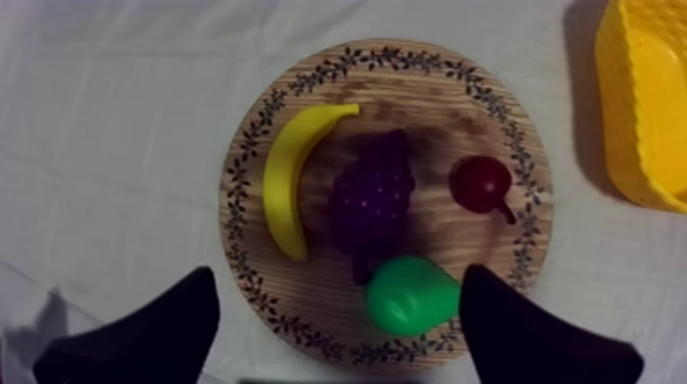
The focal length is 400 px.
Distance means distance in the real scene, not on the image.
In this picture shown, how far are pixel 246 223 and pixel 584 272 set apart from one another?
32.1 cm

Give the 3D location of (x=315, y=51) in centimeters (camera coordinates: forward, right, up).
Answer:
(37.5, -3.9, 14.0)

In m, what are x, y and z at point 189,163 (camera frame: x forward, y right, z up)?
(0.385, -0.170, 0.030)

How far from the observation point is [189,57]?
0.396 meters

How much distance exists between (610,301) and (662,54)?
0.275 m

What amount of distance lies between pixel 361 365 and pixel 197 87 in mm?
323

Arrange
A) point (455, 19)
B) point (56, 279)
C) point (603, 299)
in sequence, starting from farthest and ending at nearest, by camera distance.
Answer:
1. point (56, 279)
2. point (455, 19)
3. point (603, 299)

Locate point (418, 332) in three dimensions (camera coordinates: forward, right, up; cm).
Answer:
(29.8, 5.0, -11.0)

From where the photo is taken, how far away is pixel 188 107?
390mm

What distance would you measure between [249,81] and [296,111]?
0.219 ft

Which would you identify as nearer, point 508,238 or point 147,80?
point 508,238

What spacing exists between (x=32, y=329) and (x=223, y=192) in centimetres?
38.6

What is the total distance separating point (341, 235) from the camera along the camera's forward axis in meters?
0.312

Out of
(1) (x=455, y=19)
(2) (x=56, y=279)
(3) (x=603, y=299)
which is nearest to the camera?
(3) (x=603, y=299)

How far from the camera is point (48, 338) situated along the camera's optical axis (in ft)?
1.300

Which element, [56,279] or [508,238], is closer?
[508,238]

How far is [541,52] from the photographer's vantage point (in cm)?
34.4

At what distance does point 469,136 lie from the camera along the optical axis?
0.343 metres

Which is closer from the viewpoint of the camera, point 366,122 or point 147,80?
point 366,122

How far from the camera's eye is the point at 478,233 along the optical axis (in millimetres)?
335

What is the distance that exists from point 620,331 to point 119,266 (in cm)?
53.5

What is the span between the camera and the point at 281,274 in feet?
1.165

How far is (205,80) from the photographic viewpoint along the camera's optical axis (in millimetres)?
390
